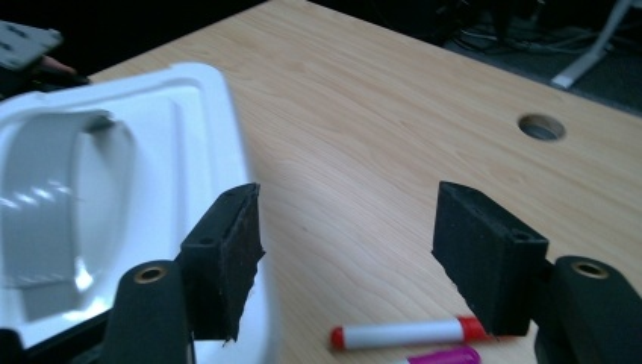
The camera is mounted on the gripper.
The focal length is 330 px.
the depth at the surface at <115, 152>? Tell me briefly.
Maybe 18.2cm.

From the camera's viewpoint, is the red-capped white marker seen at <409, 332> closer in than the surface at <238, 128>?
no

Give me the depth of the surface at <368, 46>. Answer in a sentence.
I'd estimate 51.6cm.

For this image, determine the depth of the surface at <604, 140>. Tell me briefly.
Close to 35.5cm.

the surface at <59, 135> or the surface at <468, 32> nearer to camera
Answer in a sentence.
I'd say the surface at <59, 135>.

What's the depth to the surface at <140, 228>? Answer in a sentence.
The camera is 17.7cm from the surface at <140, 228>.

